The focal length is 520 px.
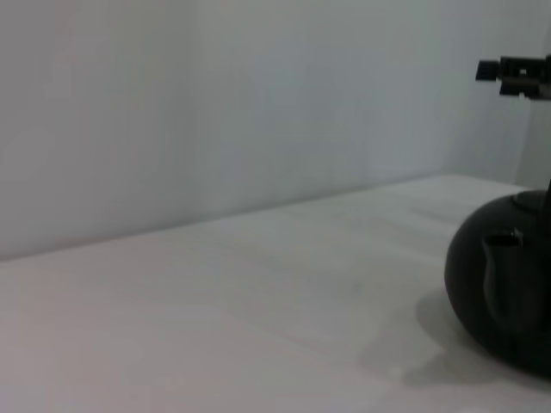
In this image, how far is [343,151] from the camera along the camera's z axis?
25.00 inches

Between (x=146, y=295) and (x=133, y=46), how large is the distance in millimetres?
209

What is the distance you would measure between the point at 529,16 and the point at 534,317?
2.335 ft

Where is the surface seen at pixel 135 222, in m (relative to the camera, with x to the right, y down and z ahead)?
(-0.122, 0.012, 0.480)

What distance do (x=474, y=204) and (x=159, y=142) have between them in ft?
1.211

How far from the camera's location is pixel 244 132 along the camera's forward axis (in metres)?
0.530

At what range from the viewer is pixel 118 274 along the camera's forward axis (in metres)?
0.382

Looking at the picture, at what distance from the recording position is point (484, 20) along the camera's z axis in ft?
2.455

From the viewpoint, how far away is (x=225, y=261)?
0.413 metres

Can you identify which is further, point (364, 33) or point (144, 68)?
point (364, 33)

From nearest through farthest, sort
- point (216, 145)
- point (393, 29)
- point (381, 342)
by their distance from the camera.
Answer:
point (381, 342)
point (216, 145)
point (393, 29)

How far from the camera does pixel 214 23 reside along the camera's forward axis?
472 mm

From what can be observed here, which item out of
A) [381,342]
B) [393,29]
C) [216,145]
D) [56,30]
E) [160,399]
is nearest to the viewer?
[160,399]

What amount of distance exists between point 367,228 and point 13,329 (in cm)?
32.1

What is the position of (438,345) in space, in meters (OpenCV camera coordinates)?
(0.099, 0.080, 0.309)

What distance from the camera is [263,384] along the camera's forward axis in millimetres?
265

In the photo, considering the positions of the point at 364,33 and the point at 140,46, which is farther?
the point at 364,33

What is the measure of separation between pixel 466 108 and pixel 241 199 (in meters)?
0.419

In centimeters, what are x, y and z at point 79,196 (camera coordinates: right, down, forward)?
(-15.8, -1.0, 43.9)

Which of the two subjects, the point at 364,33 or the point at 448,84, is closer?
the point at 364,33

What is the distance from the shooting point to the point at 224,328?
315 millimetres

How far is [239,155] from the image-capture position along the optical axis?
0.534 meters

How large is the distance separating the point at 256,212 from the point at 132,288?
20.1 centimetres
